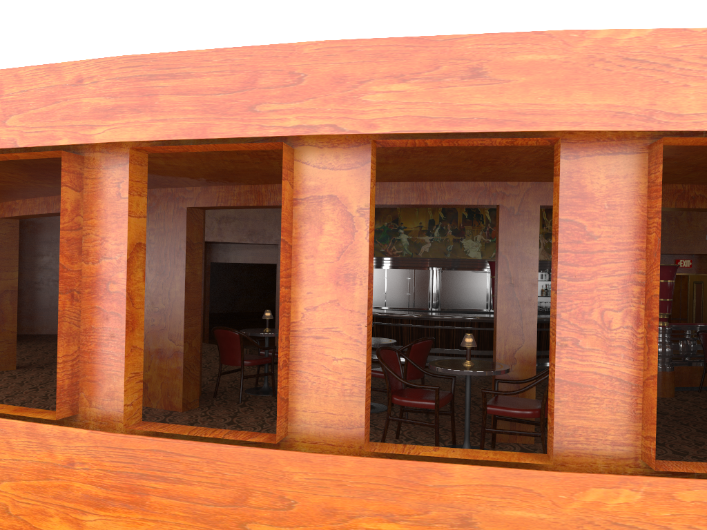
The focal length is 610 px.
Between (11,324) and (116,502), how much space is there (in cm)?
631

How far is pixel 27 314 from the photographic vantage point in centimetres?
1264

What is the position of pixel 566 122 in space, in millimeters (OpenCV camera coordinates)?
(913, -647, 2623)

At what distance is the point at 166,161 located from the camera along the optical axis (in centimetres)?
464

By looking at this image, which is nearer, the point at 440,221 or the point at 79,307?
the point at 79,307

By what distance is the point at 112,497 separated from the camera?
10.1ft

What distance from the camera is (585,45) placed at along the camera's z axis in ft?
8.59

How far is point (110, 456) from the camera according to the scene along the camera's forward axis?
10.1 ft

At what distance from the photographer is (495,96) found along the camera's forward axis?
2.67 meters

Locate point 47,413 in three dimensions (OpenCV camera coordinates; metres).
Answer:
(-1.70, 0.78, 3.41)

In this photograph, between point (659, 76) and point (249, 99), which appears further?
point (249, 99)

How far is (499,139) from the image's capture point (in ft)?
8.99

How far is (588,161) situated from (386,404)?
4386 millimetres

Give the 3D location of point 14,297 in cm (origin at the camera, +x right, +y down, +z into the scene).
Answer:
(-463, 33, 835)

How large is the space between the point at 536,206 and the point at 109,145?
11.4 feet

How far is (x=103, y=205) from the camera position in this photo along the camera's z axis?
11.1 feet

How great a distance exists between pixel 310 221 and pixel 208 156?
1.71 metres

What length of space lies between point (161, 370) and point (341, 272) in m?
3.87

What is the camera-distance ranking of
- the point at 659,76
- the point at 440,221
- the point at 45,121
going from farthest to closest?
the point at 440,221, the point at 45,121, the point at 659,76

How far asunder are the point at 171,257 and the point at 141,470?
11.3ft

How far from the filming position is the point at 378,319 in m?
12.5

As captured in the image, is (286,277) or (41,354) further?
(41,354)

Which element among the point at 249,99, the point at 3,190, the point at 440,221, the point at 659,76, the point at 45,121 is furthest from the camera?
the point at 440,221
